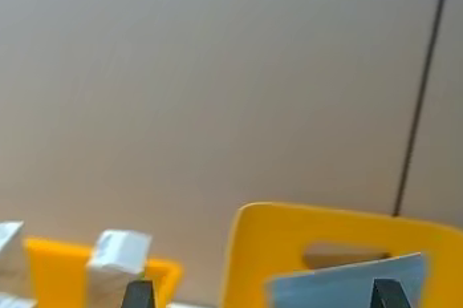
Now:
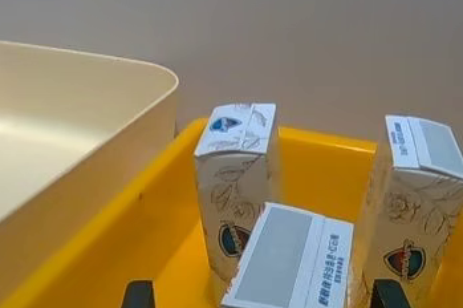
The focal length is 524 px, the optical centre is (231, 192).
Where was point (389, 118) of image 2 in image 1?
[107, 232]
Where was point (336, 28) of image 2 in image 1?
[94, 164]
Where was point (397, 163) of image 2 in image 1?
[91, 262]
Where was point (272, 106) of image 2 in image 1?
[18, 224]
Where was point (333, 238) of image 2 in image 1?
out of view
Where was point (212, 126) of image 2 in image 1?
out of view
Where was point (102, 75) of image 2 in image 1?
out of view
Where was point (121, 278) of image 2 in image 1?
out of view
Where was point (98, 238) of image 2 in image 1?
out of view
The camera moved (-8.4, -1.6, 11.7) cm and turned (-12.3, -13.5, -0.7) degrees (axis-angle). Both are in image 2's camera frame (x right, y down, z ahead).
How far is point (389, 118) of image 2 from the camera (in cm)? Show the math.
Match in image 1: (107, 232)
Lens distortion: small
Corrected for the turn = (107, 232) rotated by (12.3, 13.5, 0.7) degrees = (233, 118)
Disparity in x = 233 - 389 = -156 px
Pixels from centre = 233 - 231 = 2 px
Depth = (focal length · move right - pixels from centre · move ahead) / disparity = (524 · (-8.4) - 2 · 11.7) / (-156) = (-4401.6 - 23.4) / (-156) = -4425 / (-156) = 28.4 cm
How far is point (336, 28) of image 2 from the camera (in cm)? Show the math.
Match in image 1: (94, 164)
Lens distortion: small
Corrected for the turn = (94, 164) rotated by (12.3, 13.5, 0.7) degrees = (219, 50)
Disparity in x = 219 - 336 = -117 px
Pixels from centre = 219 - 231 = -12 px
Depth = (focal length · move right - pixels from centre · move ahead) / disparity = (524 · (-8.4) - (-12) · 11.7) / (-117) = (-4401.6 - (-140.4)) / (-117) = -4261.2 / (-117) = 36.4 cm
